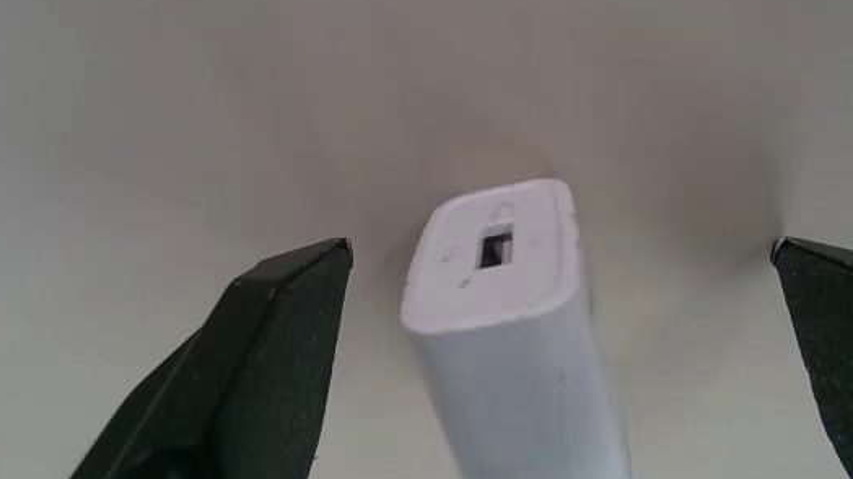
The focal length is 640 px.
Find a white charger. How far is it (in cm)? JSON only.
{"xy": [518, 390], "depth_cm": 8.1}
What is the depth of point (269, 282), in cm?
7.7
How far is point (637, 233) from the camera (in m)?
0.104
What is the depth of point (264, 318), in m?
0.071
